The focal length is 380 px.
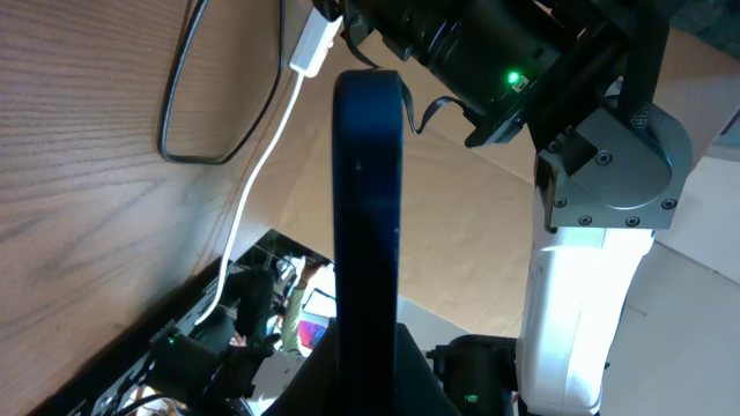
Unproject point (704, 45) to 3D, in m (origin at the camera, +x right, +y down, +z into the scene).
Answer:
(0.686, -0.338, 0.770)

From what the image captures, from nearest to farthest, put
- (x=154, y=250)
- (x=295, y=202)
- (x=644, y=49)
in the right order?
(x=644, y=49)
(x=154, y=250)
(x=295, y=202)

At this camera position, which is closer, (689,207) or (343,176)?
(343,176)

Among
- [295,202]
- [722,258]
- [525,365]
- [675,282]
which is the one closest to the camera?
[525,365]

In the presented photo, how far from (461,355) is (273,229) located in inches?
28.62

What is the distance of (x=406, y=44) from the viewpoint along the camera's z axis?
0.639 ft

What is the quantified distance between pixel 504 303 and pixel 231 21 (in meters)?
0.91

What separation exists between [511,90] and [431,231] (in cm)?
78.0

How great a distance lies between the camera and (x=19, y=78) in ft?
0.50

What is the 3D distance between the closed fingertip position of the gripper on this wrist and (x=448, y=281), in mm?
913

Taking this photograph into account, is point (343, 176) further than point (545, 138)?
No

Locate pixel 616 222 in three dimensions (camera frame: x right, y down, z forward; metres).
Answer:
(0.126, 0.007, 0.192)

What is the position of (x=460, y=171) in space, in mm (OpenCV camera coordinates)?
(210, -89, 902)

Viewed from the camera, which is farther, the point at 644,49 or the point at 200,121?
the point at 200,121

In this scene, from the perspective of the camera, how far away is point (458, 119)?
87.5 cm

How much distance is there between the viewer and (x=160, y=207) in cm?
32.9

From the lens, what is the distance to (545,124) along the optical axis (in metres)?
0.19

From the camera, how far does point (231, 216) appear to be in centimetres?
55.4

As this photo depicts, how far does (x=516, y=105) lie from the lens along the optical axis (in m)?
0.18

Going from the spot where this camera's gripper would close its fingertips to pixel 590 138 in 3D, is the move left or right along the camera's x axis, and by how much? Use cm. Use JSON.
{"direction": "right", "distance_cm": 10.0}

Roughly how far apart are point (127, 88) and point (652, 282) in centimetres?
412.9

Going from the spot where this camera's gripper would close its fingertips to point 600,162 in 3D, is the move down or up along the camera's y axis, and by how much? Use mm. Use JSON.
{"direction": "up", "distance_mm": 55}

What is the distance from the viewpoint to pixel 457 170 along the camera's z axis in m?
0.90

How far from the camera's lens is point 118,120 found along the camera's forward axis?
0.22m

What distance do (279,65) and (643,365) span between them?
13.871 feet

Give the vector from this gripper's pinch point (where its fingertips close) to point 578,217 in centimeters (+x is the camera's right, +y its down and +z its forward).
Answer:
(10.7, -2.9, 9.8)

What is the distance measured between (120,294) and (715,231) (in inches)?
142.19
